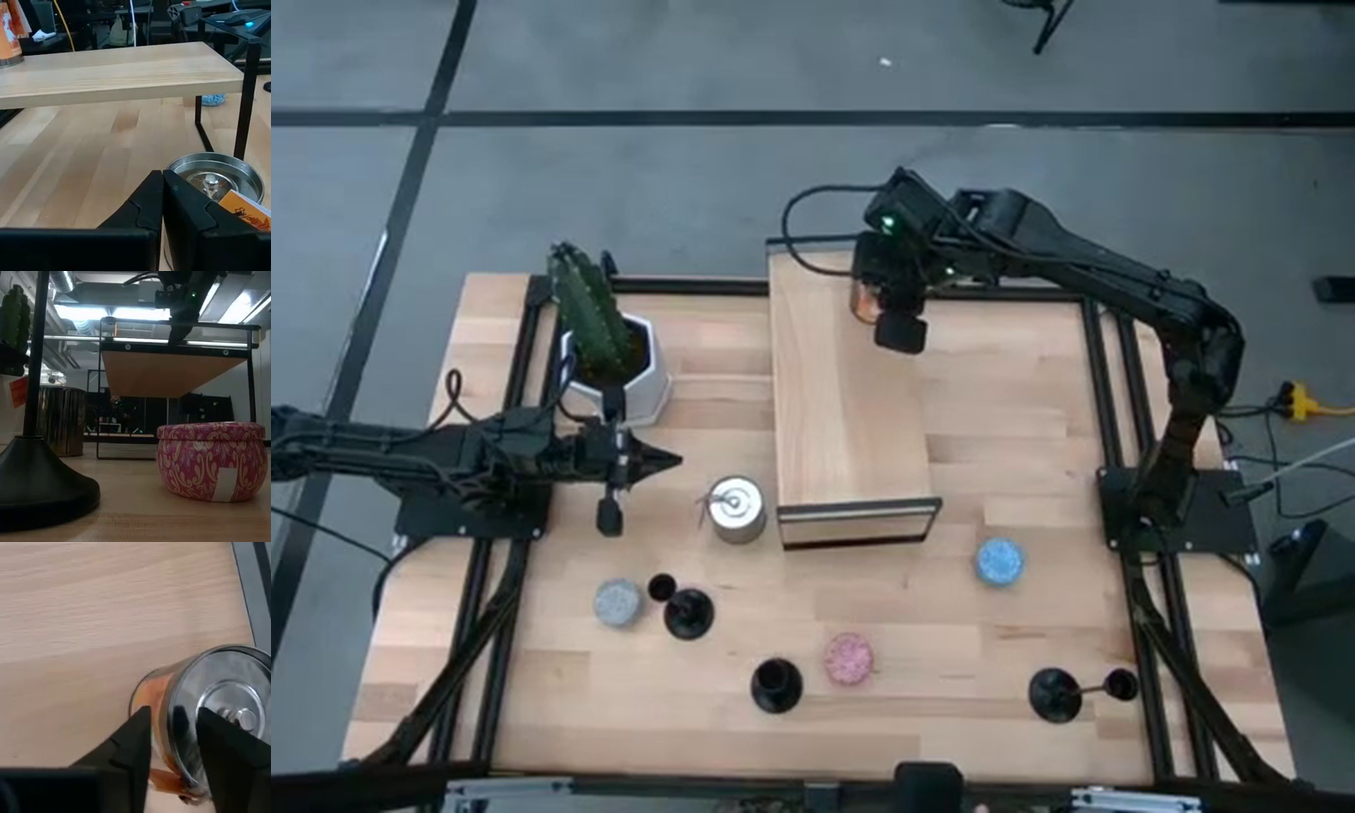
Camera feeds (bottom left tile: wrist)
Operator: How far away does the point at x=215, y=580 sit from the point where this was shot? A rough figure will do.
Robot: 21 cm
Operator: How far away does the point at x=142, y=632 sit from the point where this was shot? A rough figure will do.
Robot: 19 cm
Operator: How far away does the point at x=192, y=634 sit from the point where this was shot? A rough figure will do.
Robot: 20 cm
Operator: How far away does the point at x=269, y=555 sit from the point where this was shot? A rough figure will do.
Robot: 23 cm
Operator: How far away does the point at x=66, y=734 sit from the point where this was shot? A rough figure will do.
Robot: 17 cm
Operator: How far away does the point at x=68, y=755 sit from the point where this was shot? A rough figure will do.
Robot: 17 cm
